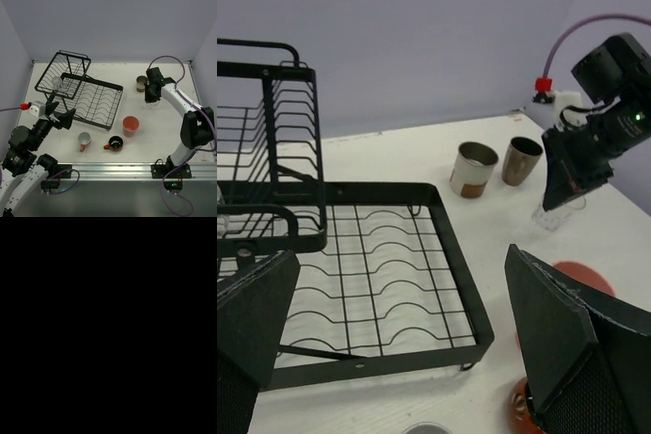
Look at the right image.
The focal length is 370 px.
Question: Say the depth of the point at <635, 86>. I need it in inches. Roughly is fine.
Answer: The camera is 16 in from the point at <635, 86>.

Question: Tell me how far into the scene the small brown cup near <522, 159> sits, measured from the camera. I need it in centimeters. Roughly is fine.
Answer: Roughly 71 cm.

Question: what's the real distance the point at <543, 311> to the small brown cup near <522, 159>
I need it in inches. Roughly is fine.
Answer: Roughly 25 in in a straight line.

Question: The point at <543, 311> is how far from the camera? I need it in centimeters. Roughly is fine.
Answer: 11 cm, roughly.

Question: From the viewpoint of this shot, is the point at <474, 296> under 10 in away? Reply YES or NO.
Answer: NO

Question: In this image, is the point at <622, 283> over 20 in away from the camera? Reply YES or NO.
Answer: YES

